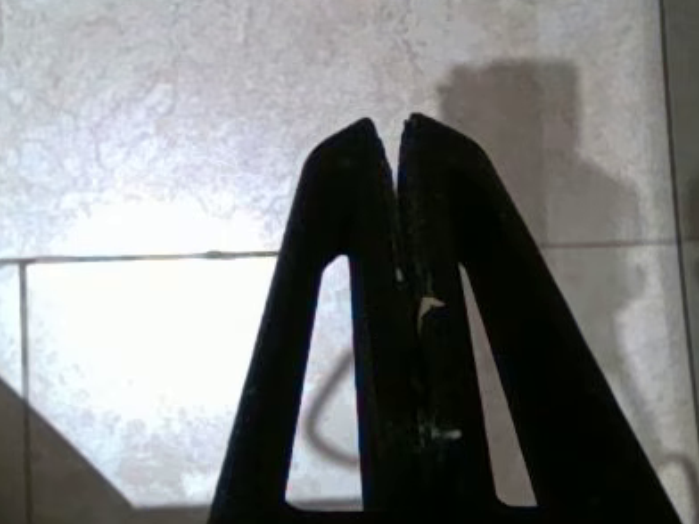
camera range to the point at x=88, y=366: 25.1 inches
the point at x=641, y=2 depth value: 25.2 inches
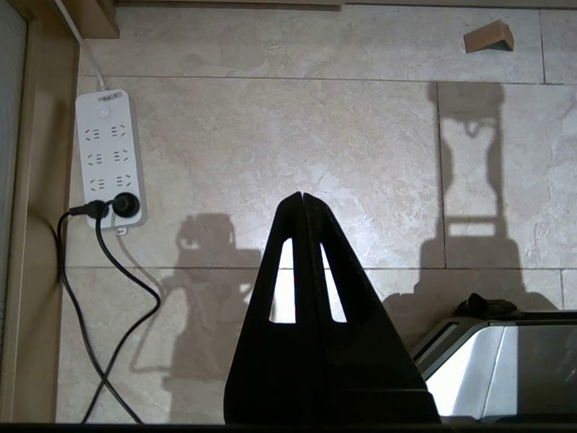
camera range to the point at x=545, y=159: 28.0 inches
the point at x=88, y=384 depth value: 23.7 inches
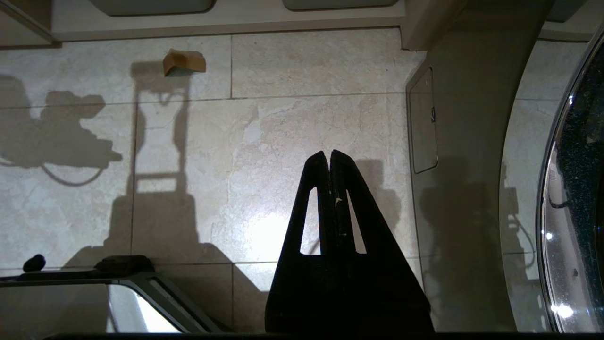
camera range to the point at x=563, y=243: 9.3 inches
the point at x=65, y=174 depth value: 24.4 inches
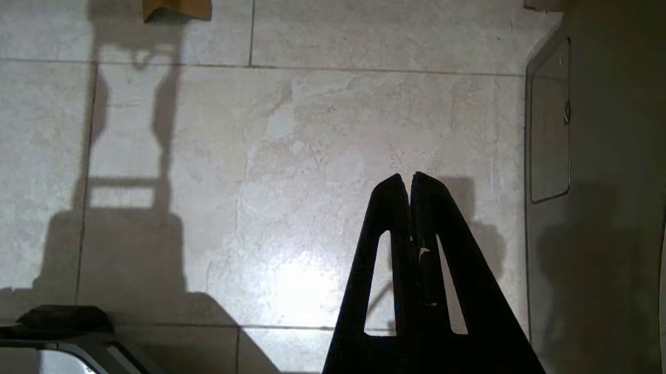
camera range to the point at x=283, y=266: 23.7 inches
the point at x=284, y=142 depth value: 24.5 inches
